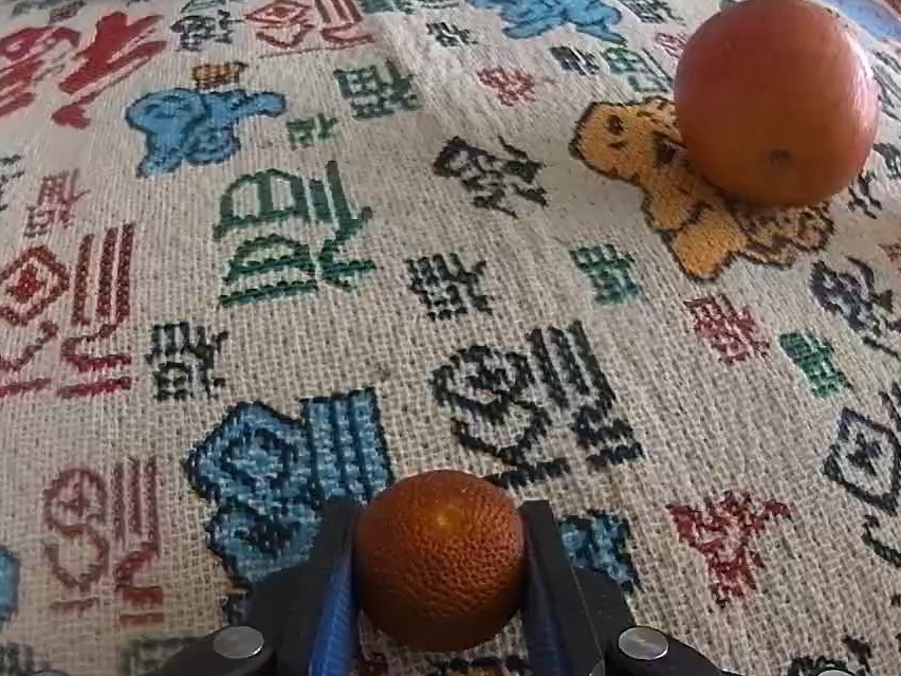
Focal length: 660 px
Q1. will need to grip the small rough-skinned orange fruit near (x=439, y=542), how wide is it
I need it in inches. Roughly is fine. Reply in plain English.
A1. To fit around the small rough-skinned orange fruit near (x=439, y=542), the fingers should spread 1 inch.

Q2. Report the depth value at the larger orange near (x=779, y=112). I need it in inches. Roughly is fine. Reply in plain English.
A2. From the viewpoint of this photo, the larger orange near (x=779, y=112) is 6 inches away.

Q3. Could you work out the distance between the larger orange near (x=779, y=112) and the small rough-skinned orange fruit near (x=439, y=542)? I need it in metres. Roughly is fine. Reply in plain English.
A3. Straight-line distance, the larger orange near (x=779, y=112) to the small rough-skinned orange fruit near (x=439, y=542): 0.14 metres.

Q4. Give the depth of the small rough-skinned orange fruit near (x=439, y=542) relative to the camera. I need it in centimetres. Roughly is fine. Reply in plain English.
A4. The z-distance from the camera to the small rough-skinned orange fruit near (x=439, y=542) is 10 centimetres.

